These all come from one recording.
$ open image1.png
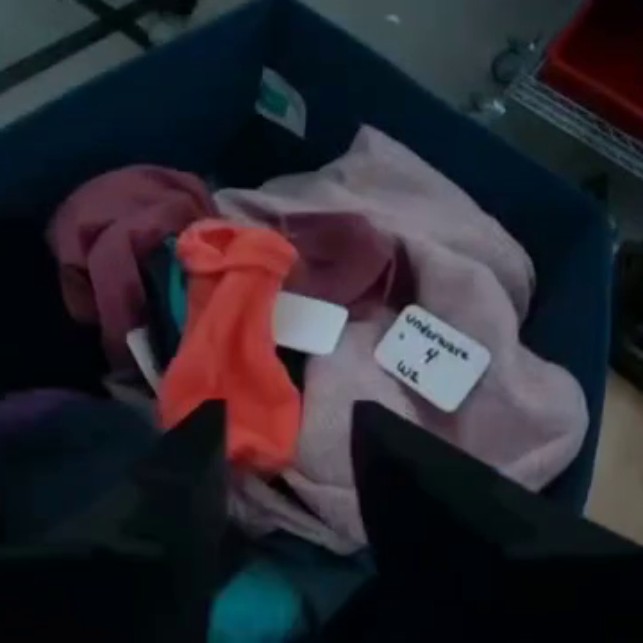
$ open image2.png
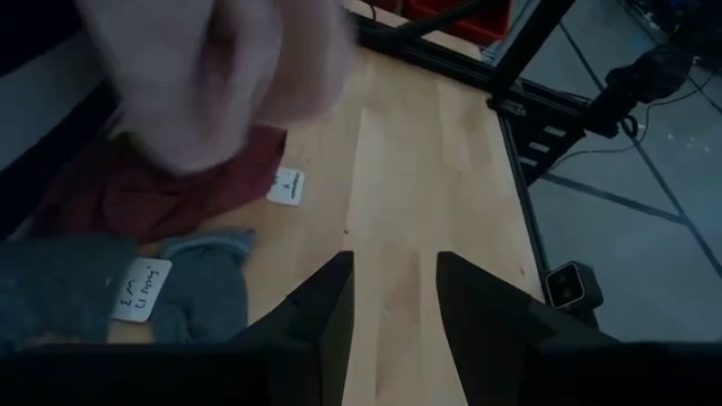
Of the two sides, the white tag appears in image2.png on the left.
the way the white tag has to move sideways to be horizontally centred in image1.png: left.
